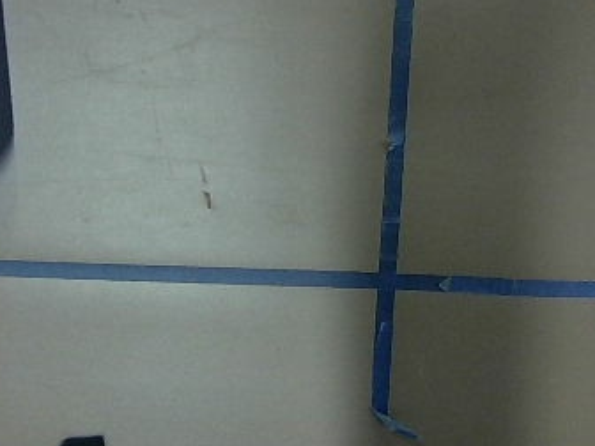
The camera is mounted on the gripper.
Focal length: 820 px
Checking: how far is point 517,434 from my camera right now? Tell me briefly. The depth of point 517,434 is 50.2 centimetres.
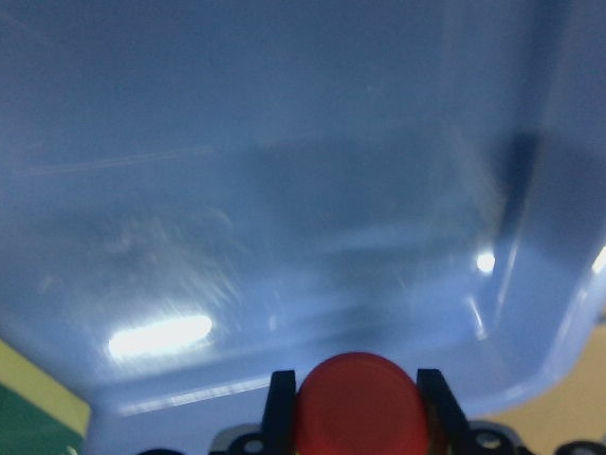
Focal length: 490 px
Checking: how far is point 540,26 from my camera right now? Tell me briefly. The depth of point 540,26 is 13.2 centimetres.
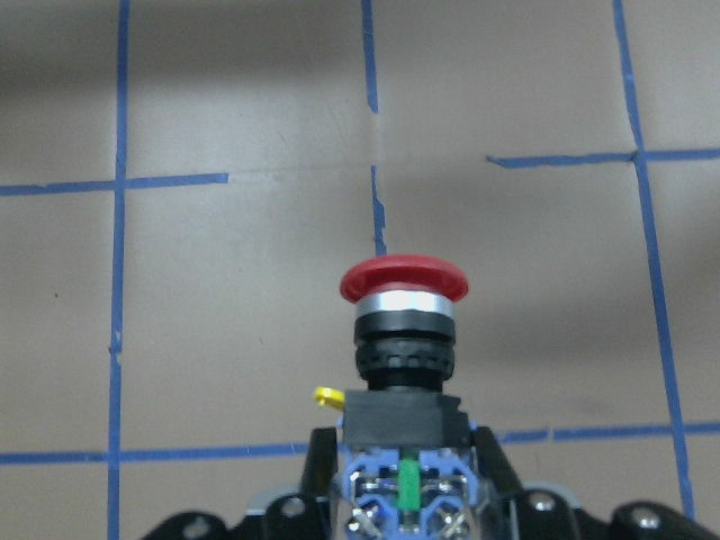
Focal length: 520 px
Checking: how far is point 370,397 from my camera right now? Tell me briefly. The depth of point 370,397 is 14.4 centimetres.
